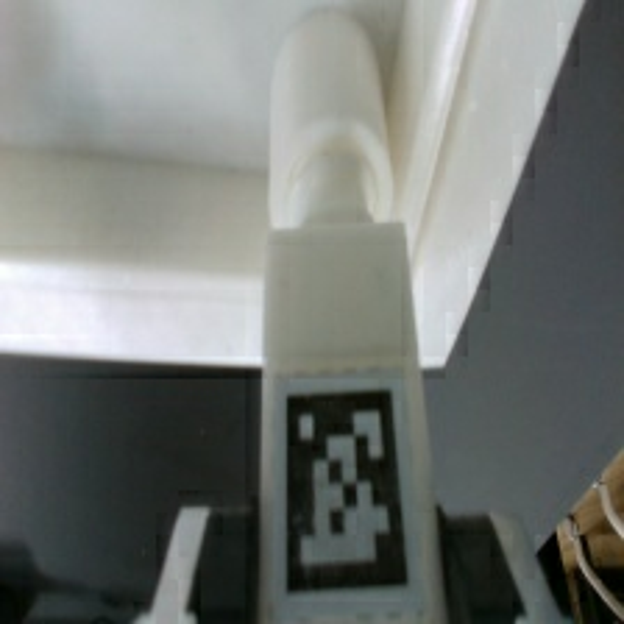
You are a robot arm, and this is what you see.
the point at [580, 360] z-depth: 8.4 inches
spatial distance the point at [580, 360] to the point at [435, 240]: 5.1 inches
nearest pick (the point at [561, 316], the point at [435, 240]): the point at [435, 240]
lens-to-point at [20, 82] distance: 5.0 inches
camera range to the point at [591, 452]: 10.2 inches
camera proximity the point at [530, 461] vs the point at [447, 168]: the point at [447, 168]
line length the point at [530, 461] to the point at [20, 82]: 10.4 inches
